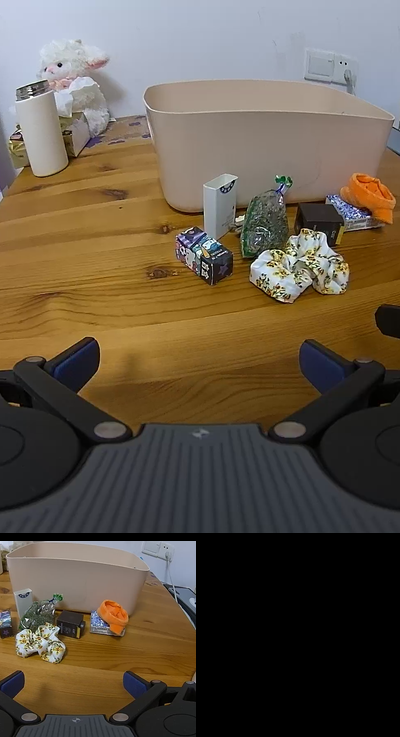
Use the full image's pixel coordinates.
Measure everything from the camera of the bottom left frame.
Say the depth of the white upright box located at 23,602.
Answer: 260 mm
What is the Euclidean distance between the small purple carton located at 5,625 and the beige bin located at 77,579?
Answer: 152 mm
Where along the depth axis is the orange cloth located at 113,615, counting from the camera?
Answer: 277 mm
Can you measure the white upright box located at 23,602 to the floral scrunchie located at 39,645?
Answer: 106 mm
